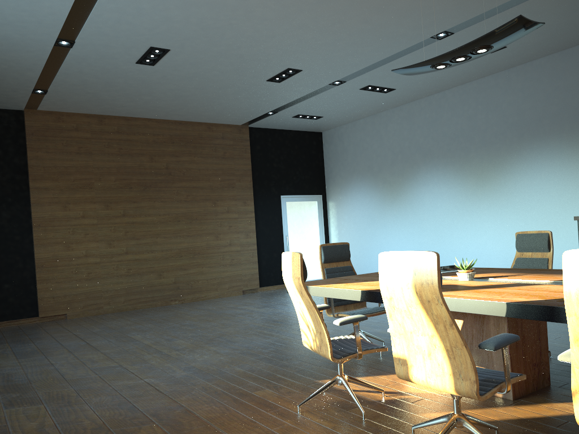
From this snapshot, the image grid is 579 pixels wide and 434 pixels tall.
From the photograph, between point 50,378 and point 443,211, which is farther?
point 443,211

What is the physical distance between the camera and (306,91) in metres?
8.74

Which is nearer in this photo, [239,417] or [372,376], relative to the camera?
[239,417]

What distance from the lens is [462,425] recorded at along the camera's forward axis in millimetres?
2667

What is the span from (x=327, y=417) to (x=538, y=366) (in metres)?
1.59

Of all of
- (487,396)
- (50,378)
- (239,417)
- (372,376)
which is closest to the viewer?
(487,396)

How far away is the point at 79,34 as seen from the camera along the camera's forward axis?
578cm

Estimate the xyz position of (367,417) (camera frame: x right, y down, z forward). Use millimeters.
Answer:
(516, 1176, 3322)

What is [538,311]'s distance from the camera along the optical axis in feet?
8.46

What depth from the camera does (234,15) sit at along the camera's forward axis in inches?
219

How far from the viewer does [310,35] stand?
628 centimetres

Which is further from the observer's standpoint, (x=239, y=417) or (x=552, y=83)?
(x=552, y=83)

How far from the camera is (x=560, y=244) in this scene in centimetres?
767

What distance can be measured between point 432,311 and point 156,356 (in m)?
3.86

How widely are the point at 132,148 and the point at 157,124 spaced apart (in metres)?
0.74

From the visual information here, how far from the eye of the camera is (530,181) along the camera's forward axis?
26.3 ft

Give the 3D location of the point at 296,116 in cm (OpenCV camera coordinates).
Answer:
(14, -259, 1050)

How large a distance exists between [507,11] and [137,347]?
597cm

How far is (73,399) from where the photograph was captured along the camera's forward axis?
4.14m

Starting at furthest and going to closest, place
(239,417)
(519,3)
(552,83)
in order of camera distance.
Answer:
(552,83) > (519,3) > (239,417)

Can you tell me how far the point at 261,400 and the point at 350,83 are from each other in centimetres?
616

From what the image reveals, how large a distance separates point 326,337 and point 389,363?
5.10ft

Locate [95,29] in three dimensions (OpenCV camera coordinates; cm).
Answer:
(-221, -239, 569)
